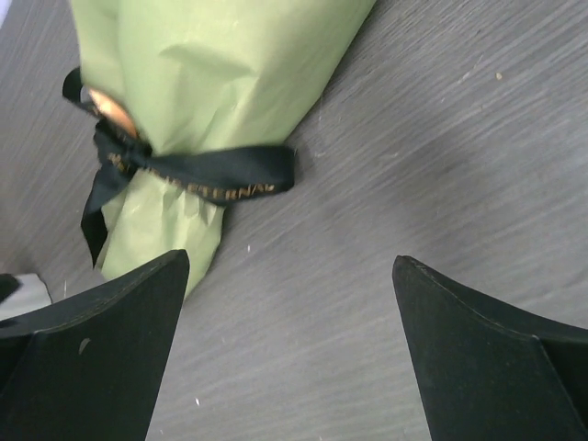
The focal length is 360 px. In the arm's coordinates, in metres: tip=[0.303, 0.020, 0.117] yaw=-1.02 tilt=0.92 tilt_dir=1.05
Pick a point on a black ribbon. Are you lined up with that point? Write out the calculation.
Black ribbon: pixel (233, 175)
Where the gripper would land, going straight down: (373, 235)
Error right in the picture ~ -0.072 m
Error up in the picture ~ 0.038 m
Picture right, in the arm's axes = (cos(yaw), sin(yaw)) = (cos(-1.02), sin(-1.02)) = (0.523, -0.852)
Picture up, in the arm's axes = (-sin(yaw), cos(yaw)) = (0.852, 0.523)
Move = error right * picture right + error up * picture up = -0.072 * (0.523, -0.852) + 0.038 * (0.852, 0.523) = (-0.005, 0.081) m
Target = tip + move = (0.303, 0.020) + (-0.005, 0.081) = (0.298, 0.101) m
Distance to move = sqrt((-0.005)**2 + 0.081**2) = 0.081 m
Lined up (within 0.02 m)? 0.081 >= 0.02, so no
